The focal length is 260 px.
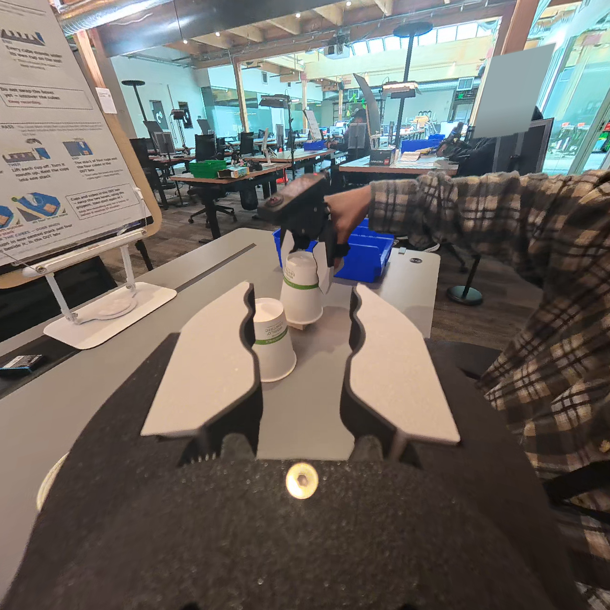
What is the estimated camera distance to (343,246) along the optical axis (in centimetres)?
41.4

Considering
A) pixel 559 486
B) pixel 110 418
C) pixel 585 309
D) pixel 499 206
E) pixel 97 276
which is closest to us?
pixel 110 418

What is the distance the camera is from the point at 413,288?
0.623 m

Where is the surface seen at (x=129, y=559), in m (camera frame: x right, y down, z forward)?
(-0.027, 0.039, 0.040)

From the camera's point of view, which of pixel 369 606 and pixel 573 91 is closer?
pixel 369 606

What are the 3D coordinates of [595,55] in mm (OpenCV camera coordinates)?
(4009, -3448, 3531)

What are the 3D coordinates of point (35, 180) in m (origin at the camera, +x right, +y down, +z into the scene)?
(-0.426, -0.196, 0.405)

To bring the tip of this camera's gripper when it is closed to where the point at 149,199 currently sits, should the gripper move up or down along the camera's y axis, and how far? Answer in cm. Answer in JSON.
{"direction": "up", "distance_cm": 22.7}

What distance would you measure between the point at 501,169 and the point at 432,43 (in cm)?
559.7

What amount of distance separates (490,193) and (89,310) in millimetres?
788

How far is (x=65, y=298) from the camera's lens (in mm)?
1141

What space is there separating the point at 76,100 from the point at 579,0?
755.2 cm

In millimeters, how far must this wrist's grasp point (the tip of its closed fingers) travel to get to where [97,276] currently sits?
1499

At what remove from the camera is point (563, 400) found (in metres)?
0.285

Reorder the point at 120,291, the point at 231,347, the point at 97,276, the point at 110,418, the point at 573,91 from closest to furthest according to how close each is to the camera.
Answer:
the point at 110,418, the point at 231,347, the point at 120,291, the point at 97,276, the point at 573,91

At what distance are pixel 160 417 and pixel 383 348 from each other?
0.068 m

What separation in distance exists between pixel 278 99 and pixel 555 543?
11.576 ft

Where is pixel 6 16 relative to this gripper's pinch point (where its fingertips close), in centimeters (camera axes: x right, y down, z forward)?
(-43.1, -40.8, 22.7)

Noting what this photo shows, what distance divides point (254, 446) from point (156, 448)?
0.985 ft

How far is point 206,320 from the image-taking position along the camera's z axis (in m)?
0.097

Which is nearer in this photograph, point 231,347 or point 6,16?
point 231,347

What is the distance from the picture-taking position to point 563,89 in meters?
3.780

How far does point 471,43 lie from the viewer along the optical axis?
469.2 centimetres

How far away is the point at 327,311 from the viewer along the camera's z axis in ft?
1.828

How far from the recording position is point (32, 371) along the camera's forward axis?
0.436 m

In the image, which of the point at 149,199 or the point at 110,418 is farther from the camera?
the point at 149,199

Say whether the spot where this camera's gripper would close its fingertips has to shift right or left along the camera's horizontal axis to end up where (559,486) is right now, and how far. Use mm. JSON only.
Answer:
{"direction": "right", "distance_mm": 241}
